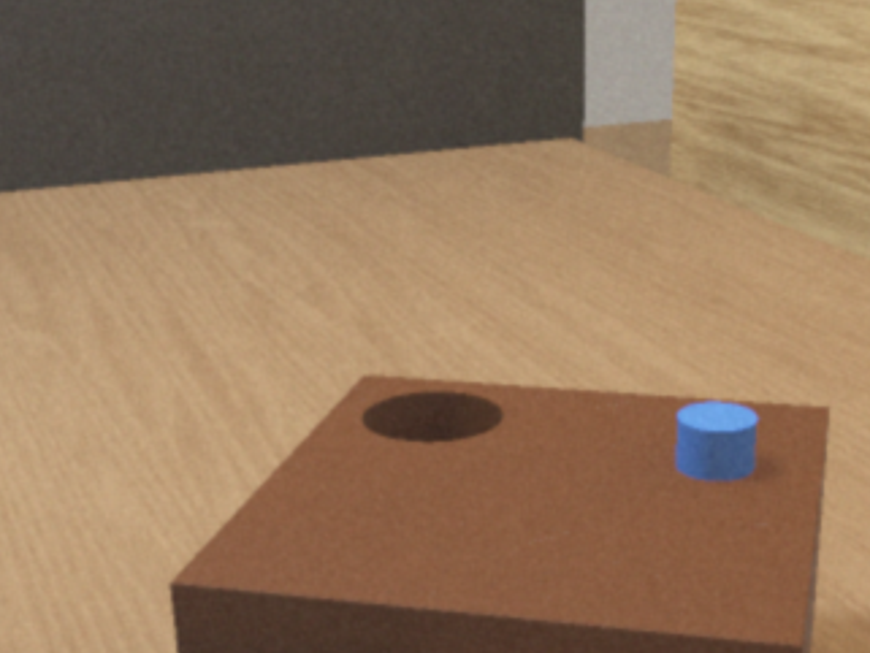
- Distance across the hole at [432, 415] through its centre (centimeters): 4.6cm
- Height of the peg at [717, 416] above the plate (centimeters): 1.6cm
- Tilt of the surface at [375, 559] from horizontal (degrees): 0°
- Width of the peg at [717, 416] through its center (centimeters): 2.3cm
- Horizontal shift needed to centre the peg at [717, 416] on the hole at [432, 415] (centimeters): 9.6cm
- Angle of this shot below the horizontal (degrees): 18°
